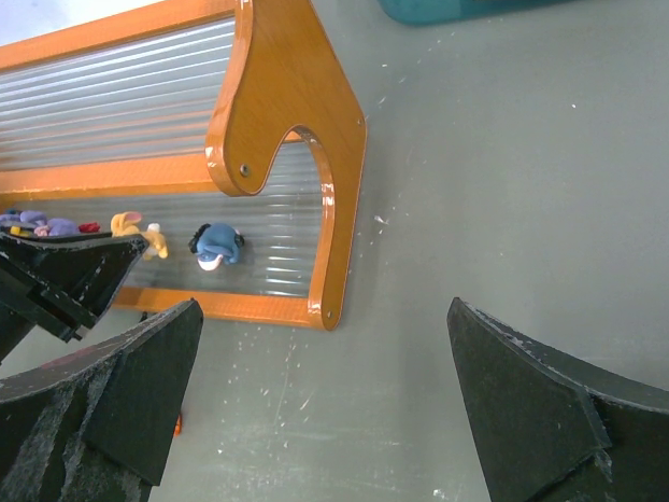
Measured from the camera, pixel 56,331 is 29.7 cm away.
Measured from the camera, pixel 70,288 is 31.0 cm away.
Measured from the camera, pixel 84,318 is 31.1 cm away.
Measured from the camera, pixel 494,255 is 30.1 cm away.
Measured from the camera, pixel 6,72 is 34.9 cm away.
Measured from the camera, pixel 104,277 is 33.3 cm away.
